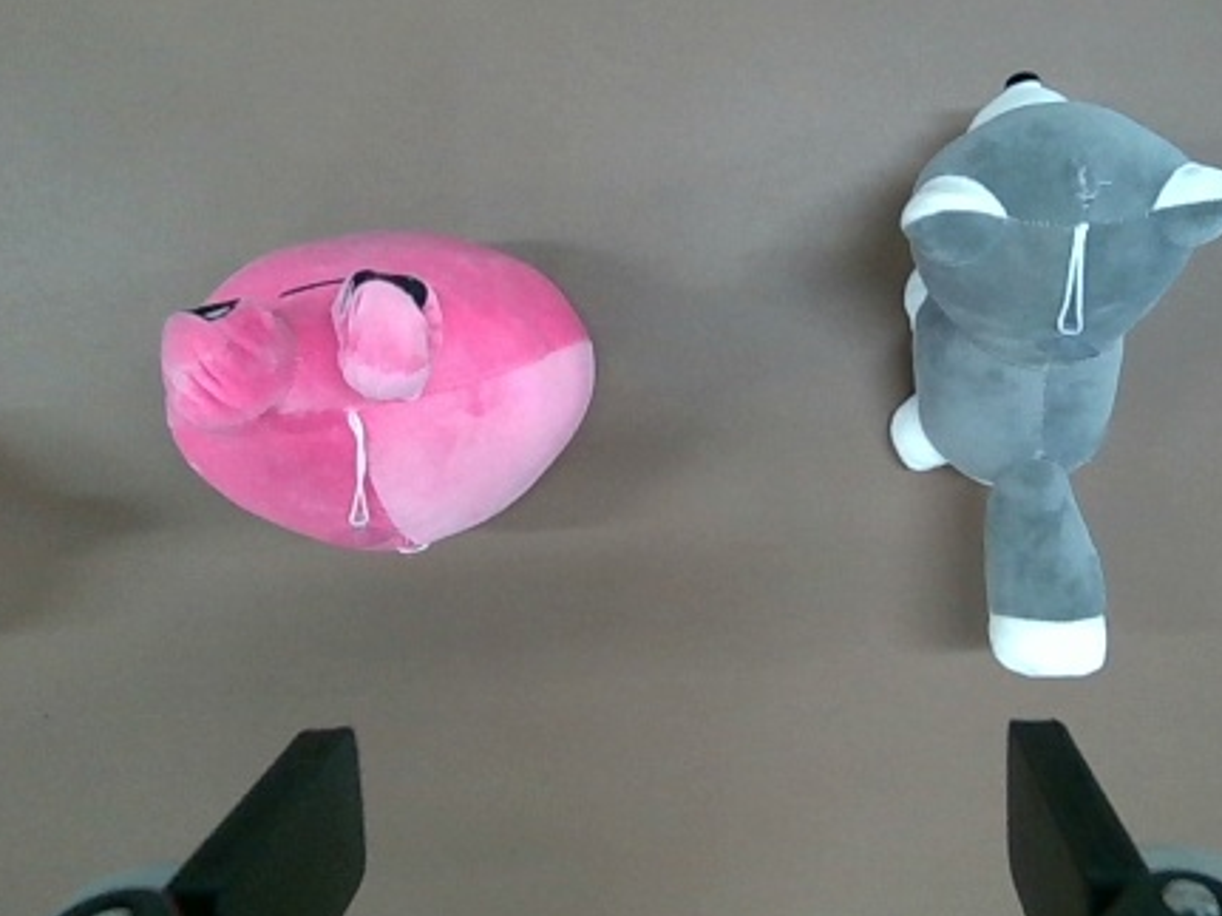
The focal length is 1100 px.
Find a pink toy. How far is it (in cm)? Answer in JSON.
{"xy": [384, 384], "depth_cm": 40.3}
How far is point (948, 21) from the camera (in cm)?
58.3
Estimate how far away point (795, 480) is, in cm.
59.7
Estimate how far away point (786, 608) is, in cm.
60.1
